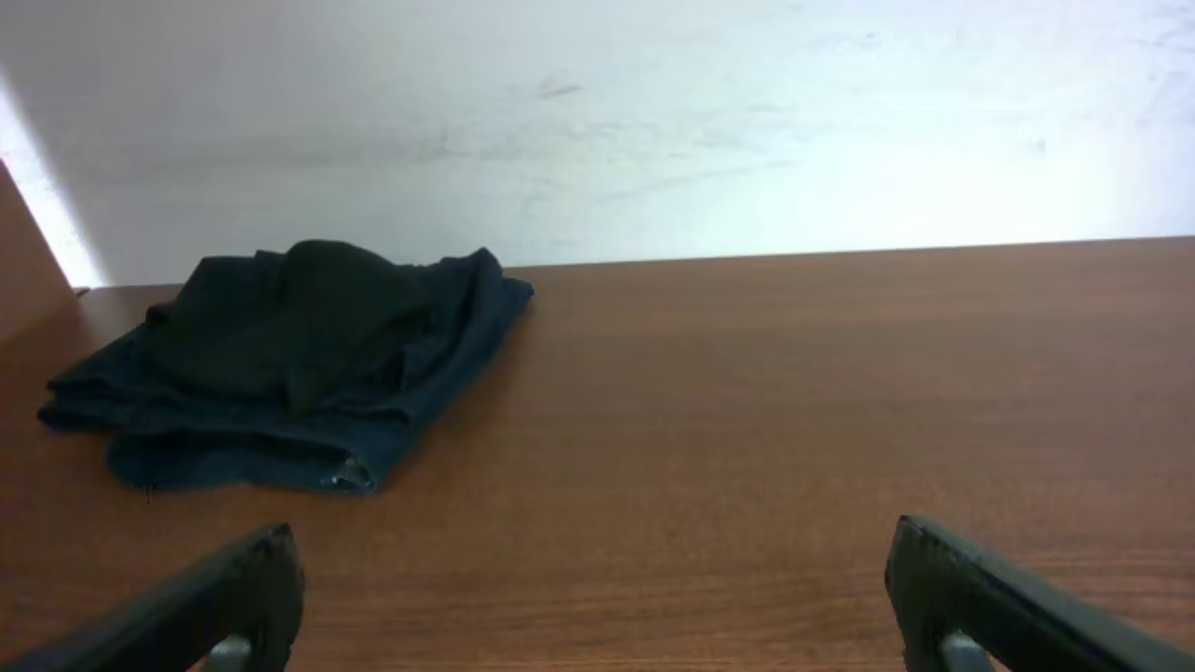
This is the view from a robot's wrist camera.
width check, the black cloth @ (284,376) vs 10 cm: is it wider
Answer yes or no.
yes
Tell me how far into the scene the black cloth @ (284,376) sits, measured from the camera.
Approximately 37.7 cm.
